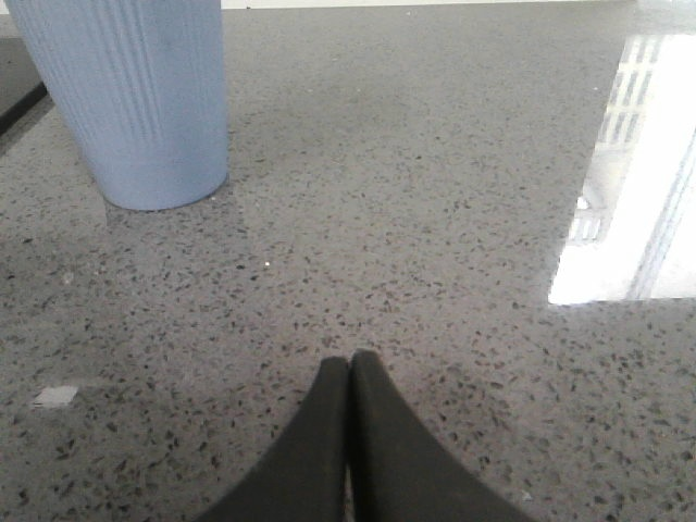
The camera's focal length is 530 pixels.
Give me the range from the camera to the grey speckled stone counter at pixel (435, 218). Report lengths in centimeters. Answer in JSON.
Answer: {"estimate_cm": 22.7}
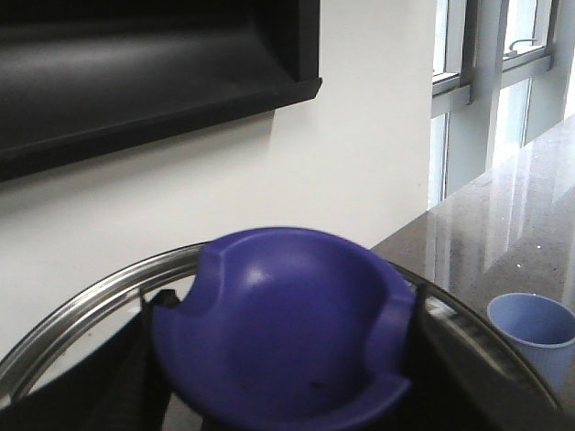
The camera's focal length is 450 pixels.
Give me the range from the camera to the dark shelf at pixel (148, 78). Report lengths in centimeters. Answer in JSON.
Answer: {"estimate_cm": 39.1}
